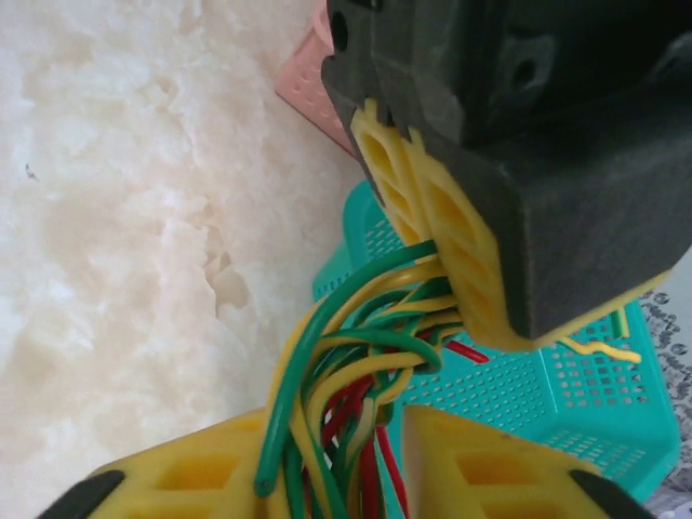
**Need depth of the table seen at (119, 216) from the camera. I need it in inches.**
It's about 10.3 inches away.

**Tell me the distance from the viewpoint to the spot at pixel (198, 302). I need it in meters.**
It's roughly 0.275 meters from the lens.

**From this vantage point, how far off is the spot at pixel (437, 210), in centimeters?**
Its depth is about 6.6 centimeters.

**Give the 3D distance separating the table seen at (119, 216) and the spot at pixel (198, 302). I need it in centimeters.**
Best guess: 7.1 centimeters.

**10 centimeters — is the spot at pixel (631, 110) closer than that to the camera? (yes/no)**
Yes.

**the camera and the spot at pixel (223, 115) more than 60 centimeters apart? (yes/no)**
No.

